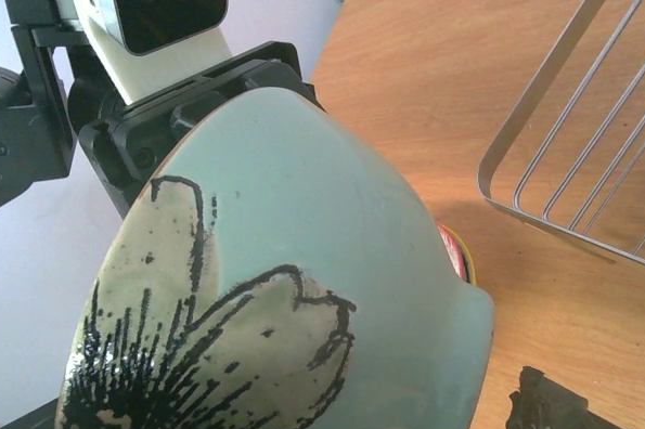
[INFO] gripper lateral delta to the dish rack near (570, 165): right: 19 centimeters
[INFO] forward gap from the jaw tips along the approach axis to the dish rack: 24 centimeters
